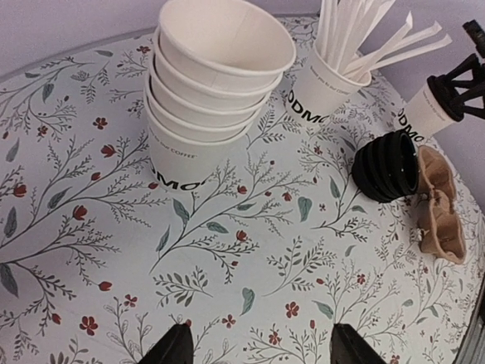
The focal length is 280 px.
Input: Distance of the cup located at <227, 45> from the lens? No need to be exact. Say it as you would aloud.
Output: Nineteen centimetres
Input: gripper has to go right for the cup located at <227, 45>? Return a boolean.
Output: False
